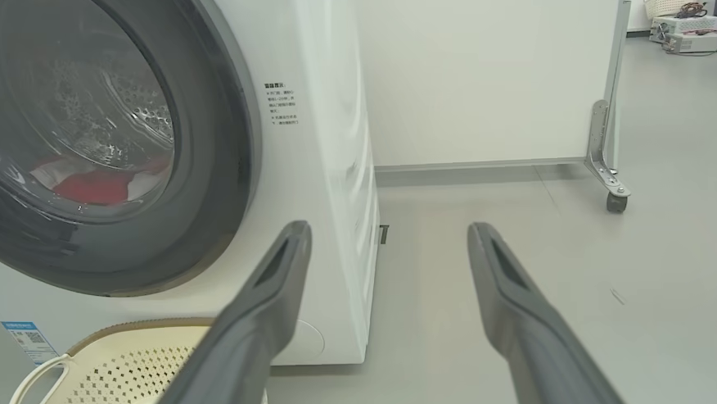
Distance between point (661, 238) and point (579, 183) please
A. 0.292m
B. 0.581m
A
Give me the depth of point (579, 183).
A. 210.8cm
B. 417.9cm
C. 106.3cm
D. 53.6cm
C
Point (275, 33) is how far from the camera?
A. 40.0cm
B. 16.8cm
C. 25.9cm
A
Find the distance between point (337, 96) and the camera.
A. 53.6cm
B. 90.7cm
A
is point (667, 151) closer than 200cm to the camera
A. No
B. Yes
B
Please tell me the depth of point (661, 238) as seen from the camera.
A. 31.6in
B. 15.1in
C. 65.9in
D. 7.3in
A
